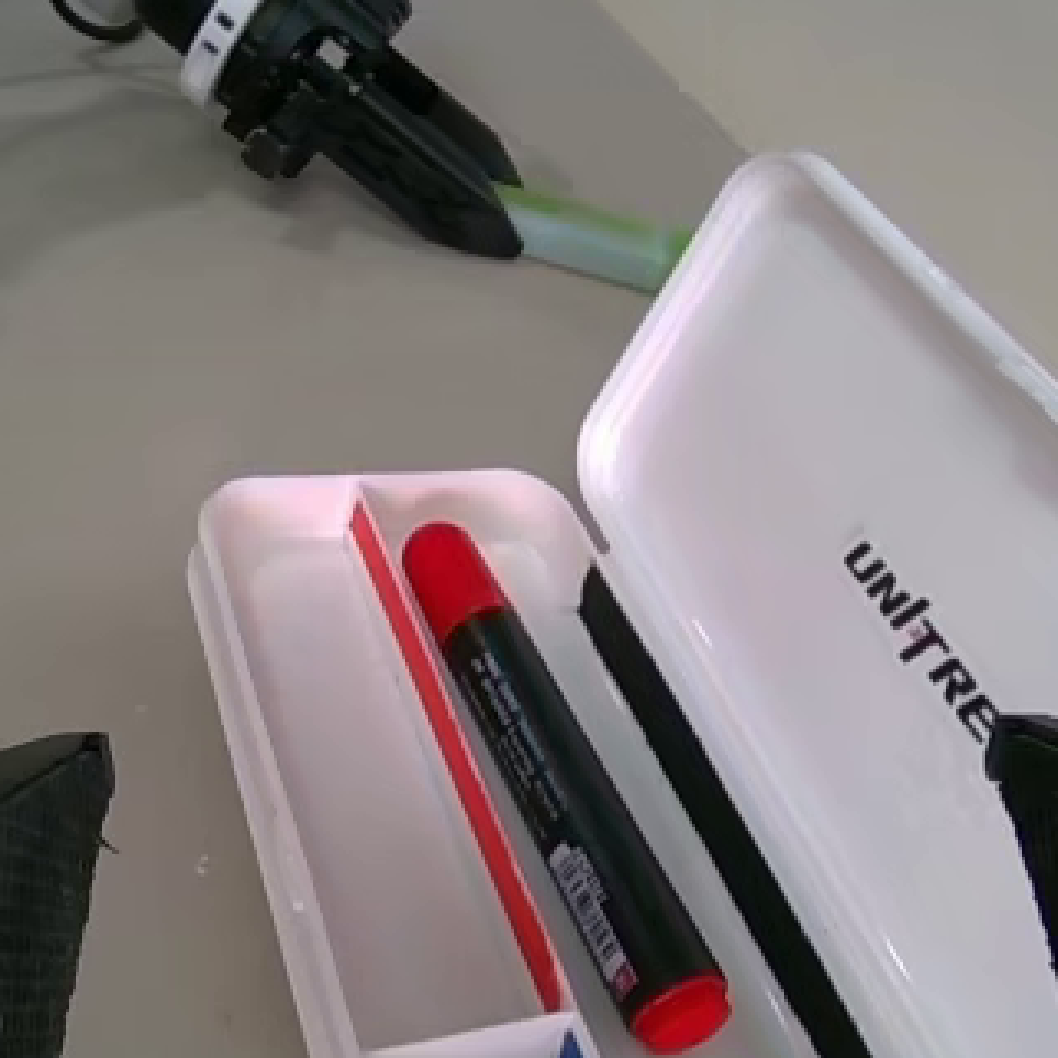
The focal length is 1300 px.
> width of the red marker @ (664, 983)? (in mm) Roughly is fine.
16
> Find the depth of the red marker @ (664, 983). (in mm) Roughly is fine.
212
